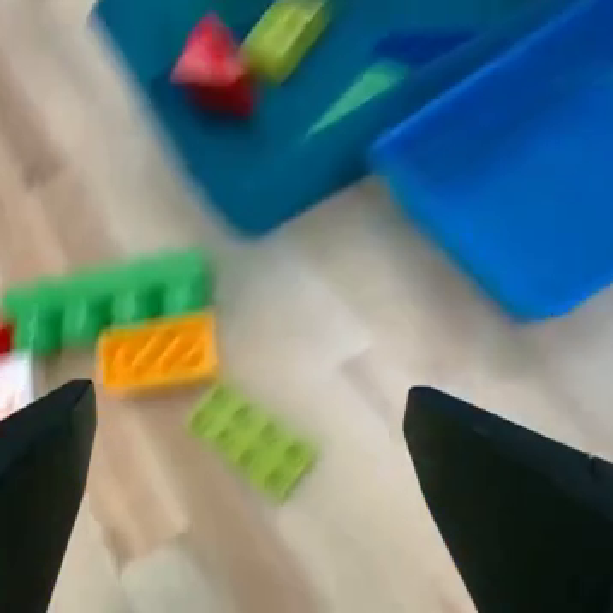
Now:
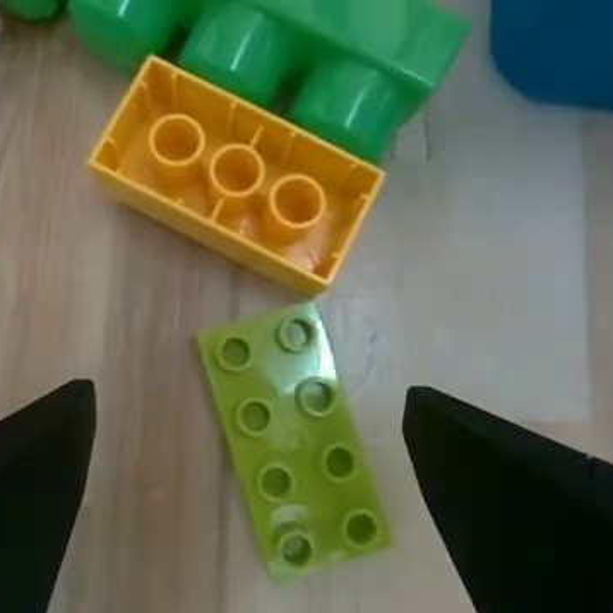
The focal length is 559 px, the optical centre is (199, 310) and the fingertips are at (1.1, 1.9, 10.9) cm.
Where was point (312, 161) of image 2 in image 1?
[181, 326]
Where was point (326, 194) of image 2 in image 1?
[196, 334]
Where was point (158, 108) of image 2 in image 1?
[116, 347]
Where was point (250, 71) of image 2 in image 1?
[139, 311]
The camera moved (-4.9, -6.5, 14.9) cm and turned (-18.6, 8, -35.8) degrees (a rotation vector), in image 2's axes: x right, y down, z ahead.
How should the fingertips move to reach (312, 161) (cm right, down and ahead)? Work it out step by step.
Match in image 1: (181, 326)
Lens distortion: small
Without the rotation = (181, 326) rotated by (18.6, -8, 35.8) degrees = (155, 111)
Disparity in x = 155 - 312 = -157 px
Pixels from centre = 155 - 199 = -44 px
Depth = (focal length * move right - pixels from centre * move ahead) / disparity = (559 * (-4.9) - (-44) * 14.9) / (-157) = (-2739.1 - (-655.6)) / (-157) = -2083.5 / (-157) = 13.3 cm
Right of the camera = (x - centre x) * depth / focal length = (312 - 199) * 13.3 / 559 = 2.7 cm
Down from the camera = (y - centre y) * depth / focal length = (161 - 310) * 13.3 / 559 = -3.5 cm
Offset = (right, down, depth) - fingertips = (2.7, -3.5, 13.3) - (1.1, 1.9, 10.9) = (1.6, -5.4, 2.4) cm
Would the fingertips close on that exact spot? no
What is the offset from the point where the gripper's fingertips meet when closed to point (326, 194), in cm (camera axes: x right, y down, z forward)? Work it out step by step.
Match in image 1: (196, 334)
Lens distortion: small
Without the rotation = (196, 334) rotated by (18.6, -8, 35.8) degrees = (163, 128)
Disparity in x = 163 - 326 = -163 px
Pixels from centre = 163 - 199 = -36 px
Depth = (focal length * move right - pixels from centre * move ahead) / disparity = (559 * (-4.9) - (-36) * 14.9) / (-163) = (-2739.1 - (-536.4)) / (-163) = -2202.7 / (-163) = 13.5 cm
Right of the camera = (x - centre x) * depth / focal length = (326 - 199) * 13.5 / 559 = 3.1 cm
Down from the camera = (y - centre y) * depth / focal length = (194 - 310) * 13.5 / 559 = -2.8 cm
Offset = (right, down, depth) - fingertips = (3.1, -2.8, 13.5) - (1.1, 1.9, 10.9) = (2.0, -4.7, 2.6) cm
Would the fingertips close on that exact spot? no
